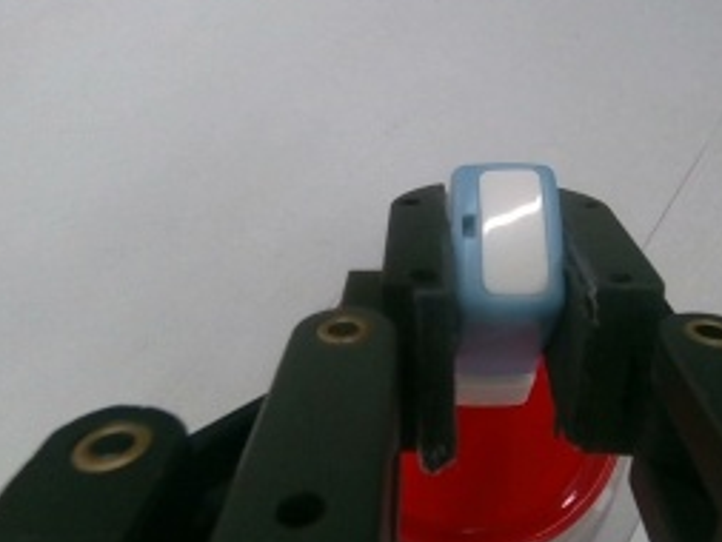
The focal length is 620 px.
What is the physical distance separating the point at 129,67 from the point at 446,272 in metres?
0.174

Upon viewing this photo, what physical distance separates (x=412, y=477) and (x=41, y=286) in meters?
0.114

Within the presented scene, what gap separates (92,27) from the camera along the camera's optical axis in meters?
0.233

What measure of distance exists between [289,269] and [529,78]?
110 mm

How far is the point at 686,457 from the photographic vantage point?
7.1cm

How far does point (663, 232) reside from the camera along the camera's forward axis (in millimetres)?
178

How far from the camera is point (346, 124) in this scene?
20.6cm

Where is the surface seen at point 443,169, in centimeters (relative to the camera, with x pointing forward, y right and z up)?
(19.4, 2.6, 3.2)

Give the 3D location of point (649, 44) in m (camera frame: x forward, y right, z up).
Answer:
(0.222, 0.108, 0.086)

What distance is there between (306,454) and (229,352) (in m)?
0.110

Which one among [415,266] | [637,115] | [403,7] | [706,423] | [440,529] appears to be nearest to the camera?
[706,423]

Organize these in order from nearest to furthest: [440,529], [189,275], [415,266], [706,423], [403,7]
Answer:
[706,423], [415,266], [440,529], [189,275], [403,7]

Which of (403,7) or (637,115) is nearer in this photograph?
(637,115)

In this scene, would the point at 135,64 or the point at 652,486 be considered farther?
the point at 135,64

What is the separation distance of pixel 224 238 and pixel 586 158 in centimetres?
11.5

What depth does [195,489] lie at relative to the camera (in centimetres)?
6.8

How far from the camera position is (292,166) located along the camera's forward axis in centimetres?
19.7

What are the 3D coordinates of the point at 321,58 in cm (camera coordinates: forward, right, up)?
(22.2, -1.3, 7.4)

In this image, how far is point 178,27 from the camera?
9.13 inches

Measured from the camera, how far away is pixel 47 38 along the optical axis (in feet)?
0.755

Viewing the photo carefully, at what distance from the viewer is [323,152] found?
0.199m

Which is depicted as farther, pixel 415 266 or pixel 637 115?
pixel 637 115

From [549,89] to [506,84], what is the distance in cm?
1.5
